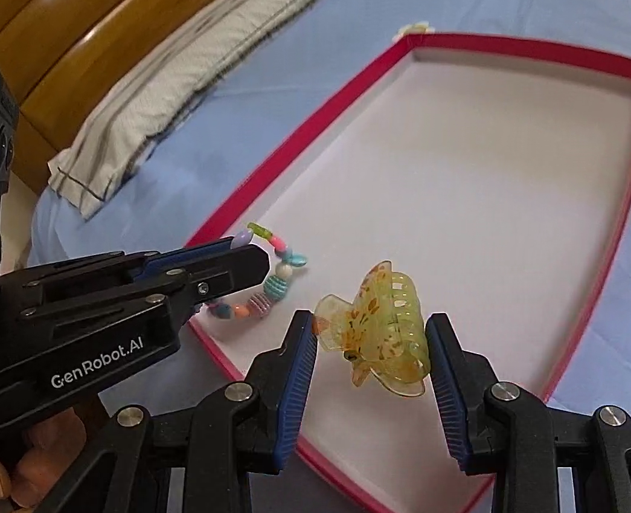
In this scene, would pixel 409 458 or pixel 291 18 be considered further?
pixel 291 18

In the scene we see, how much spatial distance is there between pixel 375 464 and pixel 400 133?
0.672 feet

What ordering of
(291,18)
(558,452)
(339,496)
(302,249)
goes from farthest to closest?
1. (291,18)
2. (302,249)
3. (339,496)
4. (558,452)

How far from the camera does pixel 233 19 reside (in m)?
0.49

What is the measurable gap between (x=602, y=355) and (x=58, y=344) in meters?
0.19

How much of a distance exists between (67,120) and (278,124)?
666mm

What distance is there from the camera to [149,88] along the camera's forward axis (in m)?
0.46

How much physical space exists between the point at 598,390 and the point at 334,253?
0.15 meters

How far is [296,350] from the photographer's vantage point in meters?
0.10

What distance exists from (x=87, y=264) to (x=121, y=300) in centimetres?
6.8

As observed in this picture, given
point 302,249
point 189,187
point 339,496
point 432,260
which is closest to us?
point 339,496

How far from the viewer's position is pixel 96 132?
18.96 inches

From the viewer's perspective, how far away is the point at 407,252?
18.7cm

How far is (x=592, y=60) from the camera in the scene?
0.568ft

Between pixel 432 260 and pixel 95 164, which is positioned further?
pixel 95 164

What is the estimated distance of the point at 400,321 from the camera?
11.3cm

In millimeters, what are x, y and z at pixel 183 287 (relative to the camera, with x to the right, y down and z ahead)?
(-49, 12, 132)

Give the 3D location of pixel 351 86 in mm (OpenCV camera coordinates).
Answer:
(25, -130, 263)

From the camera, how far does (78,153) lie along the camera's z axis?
518 millimetres

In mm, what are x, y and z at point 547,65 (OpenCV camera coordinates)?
(164, -137, 203)

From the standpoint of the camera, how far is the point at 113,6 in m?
0.63

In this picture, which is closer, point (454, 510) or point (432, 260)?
point (454, 510)

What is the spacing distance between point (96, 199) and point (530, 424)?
512 mm
